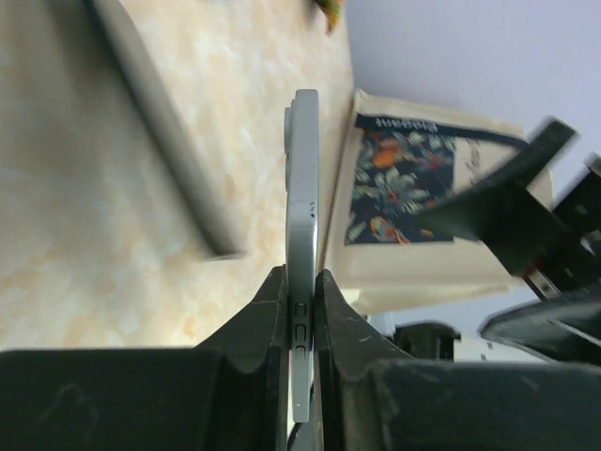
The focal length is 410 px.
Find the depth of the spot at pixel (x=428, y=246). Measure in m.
0.509 meters
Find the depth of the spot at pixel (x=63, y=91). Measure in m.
0.189 meters
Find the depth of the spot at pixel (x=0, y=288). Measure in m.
0.163 meters
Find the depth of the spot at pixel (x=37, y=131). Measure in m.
0.177 meters
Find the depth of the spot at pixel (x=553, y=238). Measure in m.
0.265 meters
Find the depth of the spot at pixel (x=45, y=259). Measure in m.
0.181 meters
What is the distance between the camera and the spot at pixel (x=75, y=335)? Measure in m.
0.195 meters
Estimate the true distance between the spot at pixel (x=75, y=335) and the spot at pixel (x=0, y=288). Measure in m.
0.044 meters
